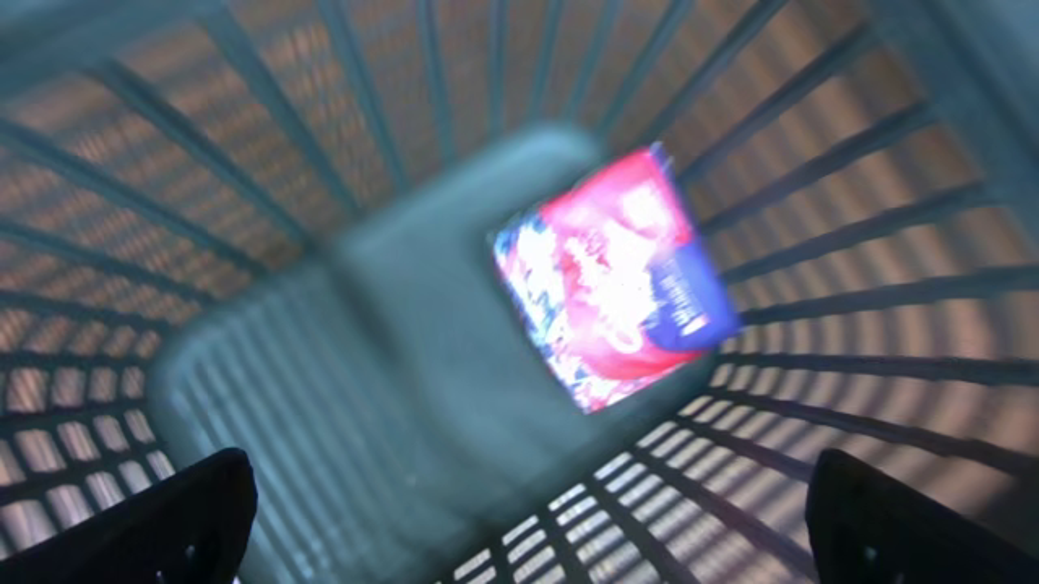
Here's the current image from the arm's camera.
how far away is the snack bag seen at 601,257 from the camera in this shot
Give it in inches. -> 12.6 inches
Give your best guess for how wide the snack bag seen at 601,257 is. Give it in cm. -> 11.9 centimetres
